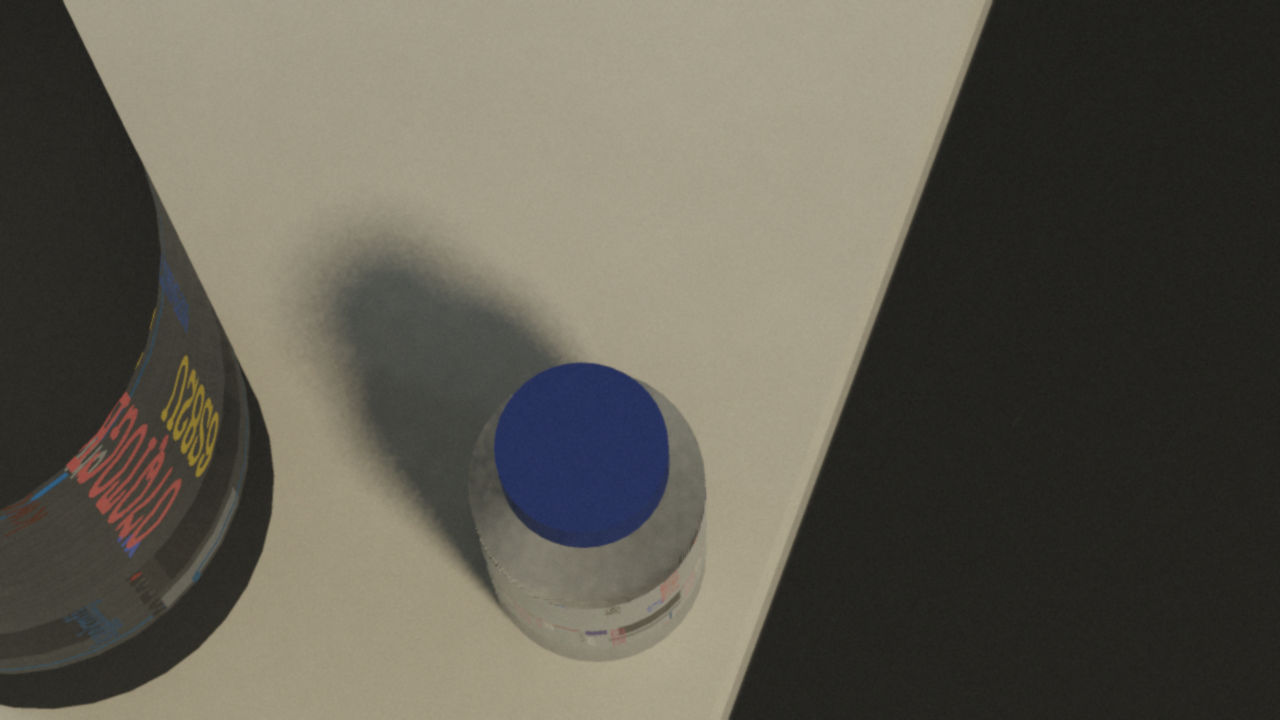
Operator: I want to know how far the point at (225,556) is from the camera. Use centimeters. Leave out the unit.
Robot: 69.5
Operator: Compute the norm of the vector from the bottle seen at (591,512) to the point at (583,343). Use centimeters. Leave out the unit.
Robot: 10.6
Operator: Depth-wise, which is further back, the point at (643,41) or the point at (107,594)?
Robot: point at (643,41)
